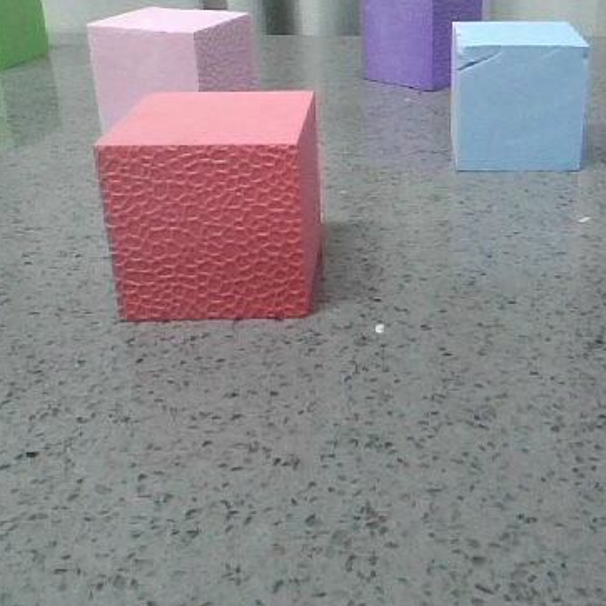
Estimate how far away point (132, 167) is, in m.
0.245
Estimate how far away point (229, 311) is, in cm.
26.4
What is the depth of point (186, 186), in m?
0.247
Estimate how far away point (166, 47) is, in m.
0.407
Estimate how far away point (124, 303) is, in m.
0.261
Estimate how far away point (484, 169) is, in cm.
39.1
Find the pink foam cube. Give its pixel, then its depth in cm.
(134, 52), 41.4 cm
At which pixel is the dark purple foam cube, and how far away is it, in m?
(404, 27), 0.523 m
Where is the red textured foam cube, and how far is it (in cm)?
(207, 199), 24.9 cm
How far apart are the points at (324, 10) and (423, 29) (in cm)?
22.1
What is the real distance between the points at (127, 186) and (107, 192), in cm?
0.7
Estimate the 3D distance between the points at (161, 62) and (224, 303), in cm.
19.6
